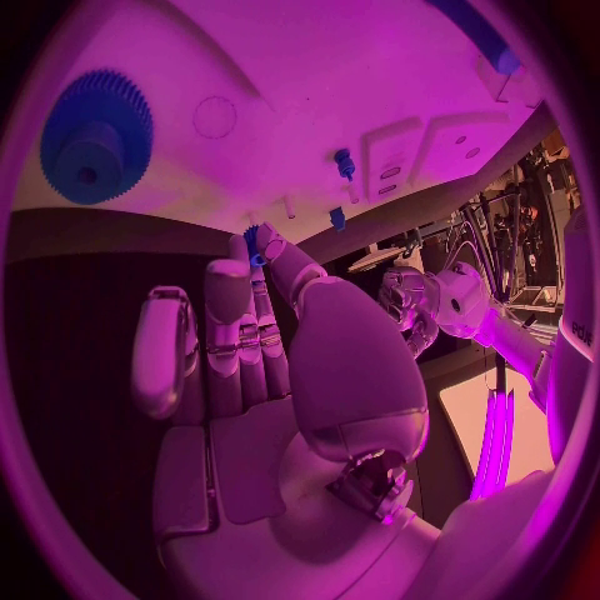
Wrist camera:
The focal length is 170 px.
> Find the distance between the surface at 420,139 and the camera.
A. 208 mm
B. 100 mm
B.
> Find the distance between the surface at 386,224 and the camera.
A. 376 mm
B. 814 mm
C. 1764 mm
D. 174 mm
A.
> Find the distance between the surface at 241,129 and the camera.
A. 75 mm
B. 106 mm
A.
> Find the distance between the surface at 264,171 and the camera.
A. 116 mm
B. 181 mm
A.
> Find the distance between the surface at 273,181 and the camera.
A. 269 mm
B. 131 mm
B.
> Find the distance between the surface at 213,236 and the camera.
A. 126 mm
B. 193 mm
B.
